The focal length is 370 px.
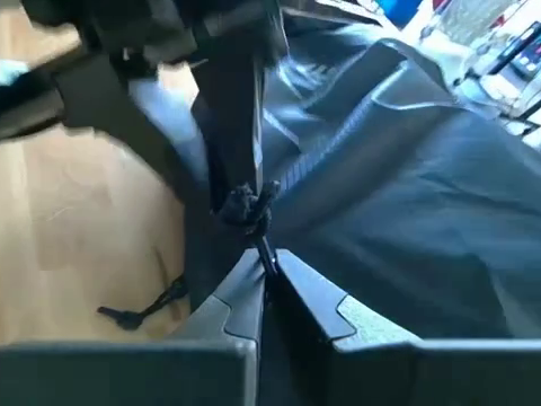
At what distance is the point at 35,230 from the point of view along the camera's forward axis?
18.0 centimetres

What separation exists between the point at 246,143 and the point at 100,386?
10.3 cm

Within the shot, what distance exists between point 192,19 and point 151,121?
3.5 cm

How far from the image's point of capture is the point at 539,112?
3352 mm

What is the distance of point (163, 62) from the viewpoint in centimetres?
11.0

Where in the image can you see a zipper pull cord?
[247,209]

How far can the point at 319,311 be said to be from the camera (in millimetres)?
69

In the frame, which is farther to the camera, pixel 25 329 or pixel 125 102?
pixel 25 329

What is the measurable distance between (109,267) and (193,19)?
0.450ft

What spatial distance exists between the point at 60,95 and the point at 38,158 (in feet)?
0.382

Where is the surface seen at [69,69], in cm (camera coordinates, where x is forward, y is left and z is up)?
(10.9, 6.3, 4.2)

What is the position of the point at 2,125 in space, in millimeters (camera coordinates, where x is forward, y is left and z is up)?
(117, 92, 27)

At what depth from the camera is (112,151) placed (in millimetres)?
234

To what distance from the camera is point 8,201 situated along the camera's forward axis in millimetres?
182

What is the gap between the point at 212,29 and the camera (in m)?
0.104

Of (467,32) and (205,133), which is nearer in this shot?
(205,133)

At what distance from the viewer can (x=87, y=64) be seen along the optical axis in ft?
0.351

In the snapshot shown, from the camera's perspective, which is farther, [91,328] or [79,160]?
[79,160]
